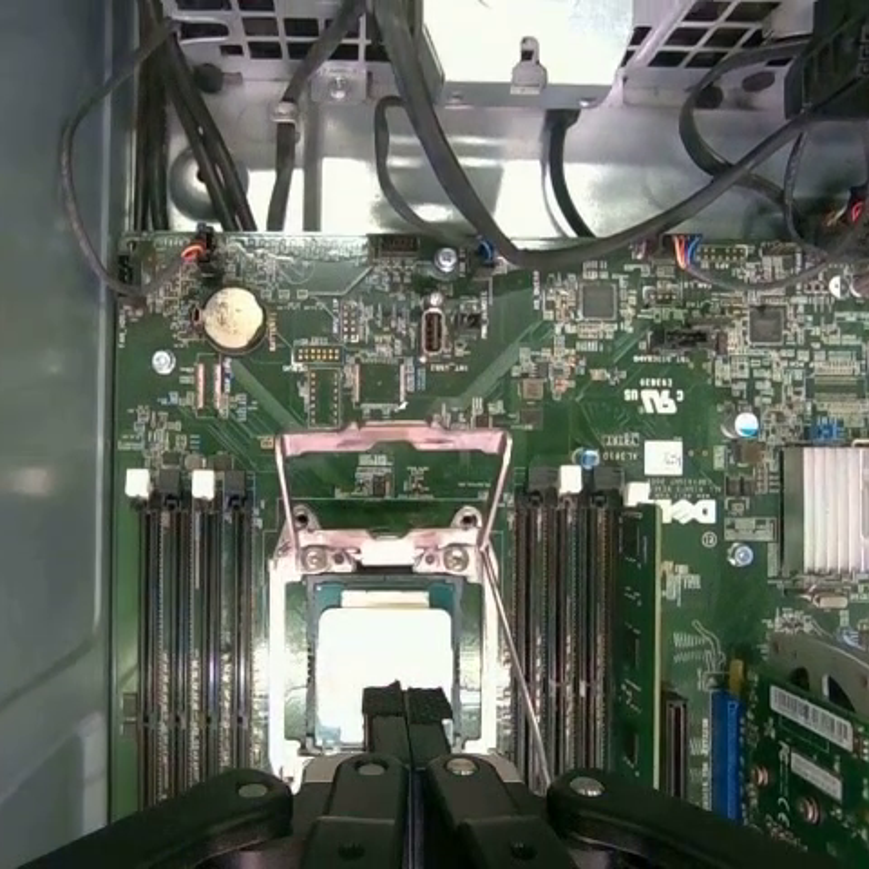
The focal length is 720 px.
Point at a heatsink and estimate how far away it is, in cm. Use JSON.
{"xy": [859, 502], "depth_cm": 23.7}
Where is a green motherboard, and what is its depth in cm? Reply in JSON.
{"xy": [658, 406], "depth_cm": 24.6}
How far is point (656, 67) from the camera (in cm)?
25.4
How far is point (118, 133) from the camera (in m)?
0.250
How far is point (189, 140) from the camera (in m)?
0.253
